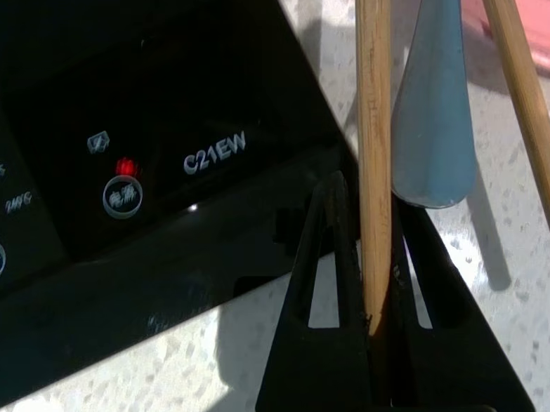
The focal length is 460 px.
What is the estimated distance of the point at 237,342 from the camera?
14.6 centimetres

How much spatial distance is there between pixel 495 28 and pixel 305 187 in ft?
0.218

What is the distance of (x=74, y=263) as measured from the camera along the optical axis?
0.478 ft

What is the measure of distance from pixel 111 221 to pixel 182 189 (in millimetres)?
24

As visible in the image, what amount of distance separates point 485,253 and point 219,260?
84 mm

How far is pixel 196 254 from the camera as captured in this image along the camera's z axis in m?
0.142

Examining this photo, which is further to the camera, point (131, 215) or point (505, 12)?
point (131, 215)

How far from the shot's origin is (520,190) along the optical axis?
0.141m

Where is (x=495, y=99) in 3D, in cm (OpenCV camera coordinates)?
(7.2, -3.5, 14.2)

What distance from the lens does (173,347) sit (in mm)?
149

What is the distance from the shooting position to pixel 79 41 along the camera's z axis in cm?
15.1

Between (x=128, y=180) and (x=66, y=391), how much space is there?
7.1 cm

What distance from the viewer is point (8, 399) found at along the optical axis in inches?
5.80

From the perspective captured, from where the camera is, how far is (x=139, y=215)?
144 millimetres

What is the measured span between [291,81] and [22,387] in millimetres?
125

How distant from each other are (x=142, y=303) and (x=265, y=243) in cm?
4.2

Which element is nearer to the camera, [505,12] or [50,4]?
[505,12]

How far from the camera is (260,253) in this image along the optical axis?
0.140 metres

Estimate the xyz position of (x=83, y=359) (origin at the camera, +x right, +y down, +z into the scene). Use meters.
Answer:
(-0.058, 0.047, 0.145)

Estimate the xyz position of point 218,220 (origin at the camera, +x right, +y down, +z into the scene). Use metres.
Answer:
(-0.017, 0.004, 0.142)
